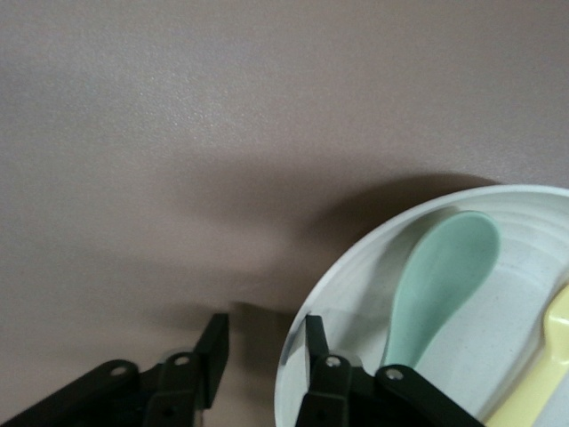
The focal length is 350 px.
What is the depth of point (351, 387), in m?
0.11
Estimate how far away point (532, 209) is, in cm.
15.8
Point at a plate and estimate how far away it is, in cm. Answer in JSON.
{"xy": [486, 346], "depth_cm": 17.5}
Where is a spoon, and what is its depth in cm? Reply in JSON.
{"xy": [451, 261], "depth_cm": 15.5}
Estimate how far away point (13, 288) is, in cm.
15.9
